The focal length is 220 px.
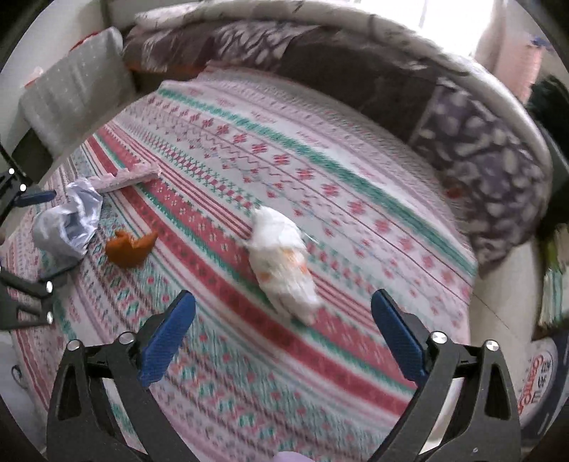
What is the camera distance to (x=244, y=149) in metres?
0.214

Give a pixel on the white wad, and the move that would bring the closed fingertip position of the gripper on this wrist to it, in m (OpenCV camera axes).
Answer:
[281, 259], offset (-0.003, -0.019, 0.010)

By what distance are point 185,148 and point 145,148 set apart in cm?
6.9

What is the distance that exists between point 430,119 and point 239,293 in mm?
332

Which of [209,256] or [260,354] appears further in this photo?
[209,256]

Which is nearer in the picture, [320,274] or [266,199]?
[320,274]

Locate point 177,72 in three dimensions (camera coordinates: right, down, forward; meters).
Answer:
(-0.338, -0.507, 0.495)

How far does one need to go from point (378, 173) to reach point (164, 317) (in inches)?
8.74

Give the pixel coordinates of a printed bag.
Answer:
[540,376]

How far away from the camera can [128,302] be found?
0.479 feet

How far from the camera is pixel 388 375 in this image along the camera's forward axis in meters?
0.125

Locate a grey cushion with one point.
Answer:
(71, 96)

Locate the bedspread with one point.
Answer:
(355, 195)

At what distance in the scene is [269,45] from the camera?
0.307 m

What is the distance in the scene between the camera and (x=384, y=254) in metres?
0.170

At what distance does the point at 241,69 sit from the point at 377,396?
0.532 m

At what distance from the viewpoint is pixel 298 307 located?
13.5 cm

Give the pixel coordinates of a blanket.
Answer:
[480, 160]

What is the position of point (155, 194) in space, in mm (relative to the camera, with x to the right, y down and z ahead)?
(-132, -39, 196)

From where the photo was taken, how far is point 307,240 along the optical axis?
17.3cm

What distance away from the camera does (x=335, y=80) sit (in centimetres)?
28.2
